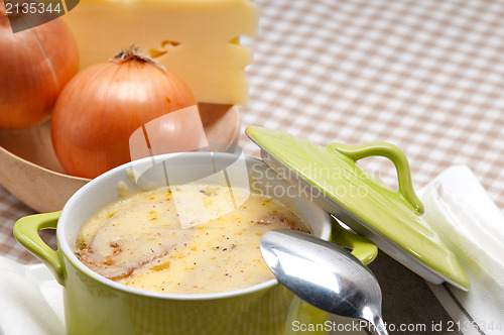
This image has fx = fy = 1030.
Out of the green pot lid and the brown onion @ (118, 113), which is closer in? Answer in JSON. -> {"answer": "green pot lid"}
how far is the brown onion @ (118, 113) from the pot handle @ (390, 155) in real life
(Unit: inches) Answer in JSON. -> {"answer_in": 5.7}
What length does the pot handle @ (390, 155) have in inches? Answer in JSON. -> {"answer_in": 2.0}
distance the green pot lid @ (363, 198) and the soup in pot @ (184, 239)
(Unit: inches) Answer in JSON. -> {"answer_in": 3.1}
